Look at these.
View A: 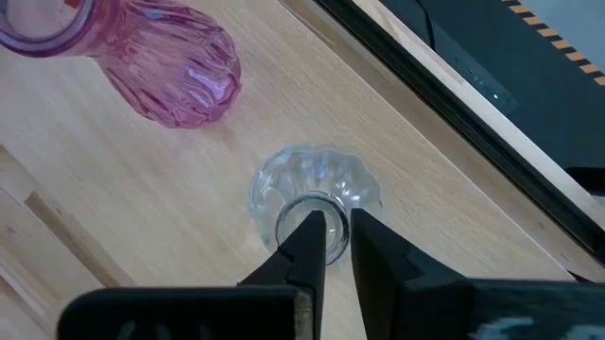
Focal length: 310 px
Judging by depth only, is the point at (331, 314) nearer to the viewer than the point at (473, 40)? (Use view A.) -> yes
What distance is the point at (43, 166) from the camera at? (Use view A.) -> 20.6cm or so.
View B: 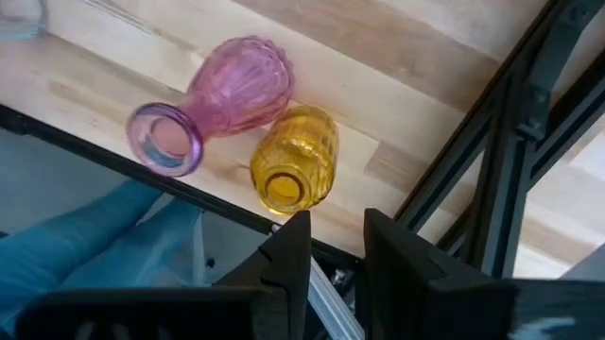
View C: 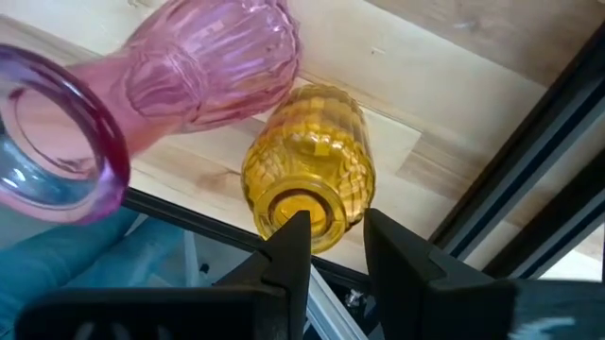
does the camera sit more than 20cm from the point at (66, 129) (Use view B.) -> yes
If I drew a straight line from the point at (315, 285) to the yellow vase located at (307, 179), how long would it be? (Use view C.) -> 14.7cm
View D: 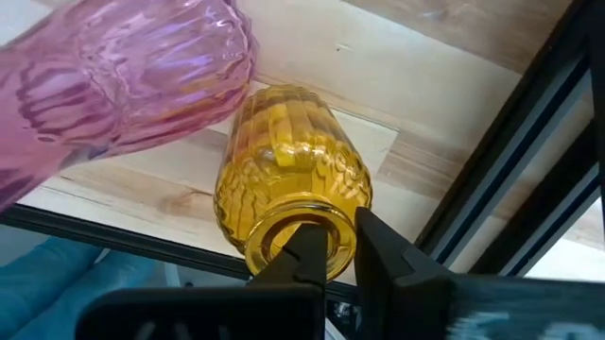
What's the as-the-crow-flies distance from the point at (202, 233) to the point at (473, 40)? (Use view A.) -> I get 121.5cm.
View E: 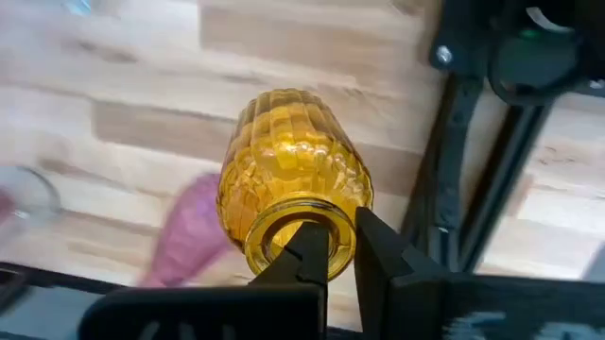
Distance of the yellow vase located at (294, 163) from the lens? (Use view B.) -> Approximately 19.7cm.
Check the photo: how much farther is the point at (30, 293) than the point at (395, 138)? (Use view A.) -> Just about 18.9cm.
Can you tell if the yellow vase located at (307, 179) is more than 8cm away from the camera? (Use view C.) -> yes
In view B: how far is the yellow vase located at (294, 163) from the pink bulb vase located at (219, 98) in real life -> approx 6.0cm
